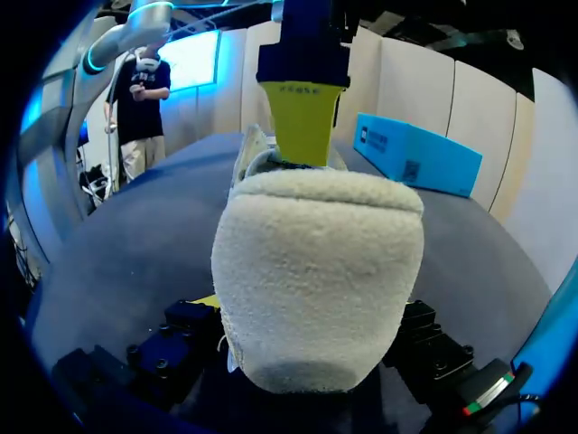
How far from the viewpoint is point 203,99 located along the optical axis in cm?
147.0

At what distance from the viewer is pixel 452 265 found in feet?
0.598

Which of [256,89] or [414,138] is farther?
[256,89]

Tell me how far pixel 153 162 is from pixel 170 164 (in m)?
0.938

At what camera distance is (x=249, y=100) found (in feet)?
5.113

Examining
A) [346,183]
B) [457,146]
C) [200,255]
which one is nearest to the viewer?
[346,183]

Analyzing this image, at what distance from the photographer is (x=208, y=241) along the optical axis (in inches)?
7.51

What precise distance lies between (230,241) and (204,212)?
0.727 feet

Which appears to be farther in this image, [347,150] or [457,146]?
[347,150]

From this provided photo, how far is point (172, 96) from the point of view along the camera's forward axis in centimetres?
133.6

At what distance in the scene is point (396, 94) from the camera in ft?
4.530

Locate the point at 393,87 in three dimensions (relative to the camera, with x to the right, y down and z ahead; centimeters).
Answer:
(90.0, -132.5, 135.6)

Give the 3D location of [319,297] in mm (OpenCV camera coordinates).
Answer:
(5, 20, 49)

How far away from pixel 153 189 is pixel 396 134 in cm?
53.4

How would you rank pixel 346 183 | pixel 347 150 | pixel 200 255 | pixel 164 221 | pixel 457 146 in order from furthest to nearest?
pixel 347 150 > pixel 457 146 > pixel 164 221 > pixel 200 255 > pixel 346 183

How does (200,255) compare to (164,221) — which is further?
(164,221)

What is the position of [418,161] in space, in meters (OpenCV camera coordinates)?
(0.263, -0.137, 0.353)

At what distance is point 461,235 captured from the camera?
9.45 inches

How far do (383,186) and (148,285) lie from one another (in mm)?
199

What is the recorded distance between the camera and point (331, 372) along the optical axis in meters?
0.052

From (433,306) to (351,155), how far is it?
1.682 feet

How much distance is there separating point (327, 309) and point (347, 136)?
1.836 meters

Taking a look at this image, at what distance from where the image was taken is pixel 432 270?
0.176m
